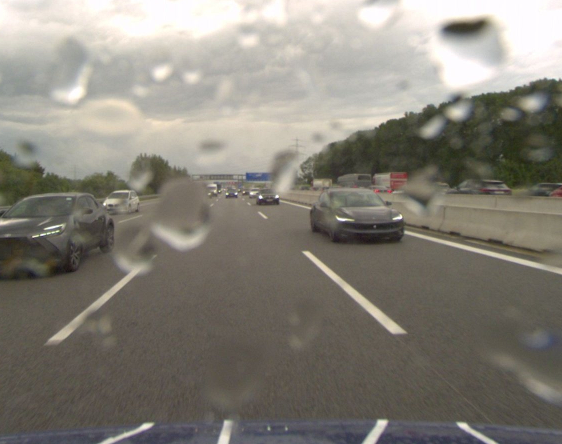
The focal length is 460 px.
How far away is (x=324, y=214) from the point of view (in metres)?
15.1

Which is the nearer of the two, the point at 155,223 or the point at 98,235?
the point at 98,235

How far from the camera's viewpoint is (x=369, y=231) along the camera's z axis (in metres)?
16.0

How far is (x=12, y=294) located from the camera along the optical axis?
23.5 ft

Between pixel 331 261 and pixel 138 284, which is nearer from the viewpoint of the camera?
pixel 138 284

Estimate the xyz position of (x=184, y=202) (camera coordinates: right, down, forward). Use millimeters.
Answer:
(-8930, -1787, 40317)

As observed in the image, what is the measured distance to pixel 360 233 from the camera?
1510 centimetres

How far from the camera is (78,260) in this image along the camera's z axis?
28.4 feet

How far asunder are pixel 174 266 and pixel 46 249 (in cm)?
275

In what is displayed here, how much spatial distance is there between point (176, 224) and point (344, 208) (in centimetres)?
876

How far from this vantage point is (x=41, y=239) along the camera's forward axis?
25.1 feet

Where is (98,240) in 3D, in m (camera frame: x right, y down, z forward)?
(-4.23, 0.42, 10.01)

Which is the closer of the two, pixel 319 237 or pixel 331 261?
pixel 331 261

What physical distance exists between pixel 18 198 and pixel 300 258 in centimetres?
5593

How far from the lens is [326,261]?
996 centimetres

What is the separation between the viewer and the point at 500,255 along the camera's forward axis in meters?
10.6

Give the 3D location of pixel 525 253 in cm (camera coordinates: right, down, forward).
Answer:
(521, 66, 1067)

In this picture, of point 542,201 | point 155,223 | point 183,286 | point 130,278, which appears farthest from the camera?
point 155,223

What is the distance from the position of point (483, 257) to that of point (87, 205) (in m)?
8.78

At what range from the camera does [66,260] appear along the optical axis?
800cm

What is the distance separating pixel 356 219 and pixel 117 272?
26.8 ft

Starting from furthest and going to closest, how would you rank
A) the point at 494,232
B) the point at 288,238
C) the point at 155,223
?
the point at 155,223 > the point at 288,238 > the point at 494,232

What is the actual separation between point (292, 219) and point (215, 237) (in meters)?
7.12
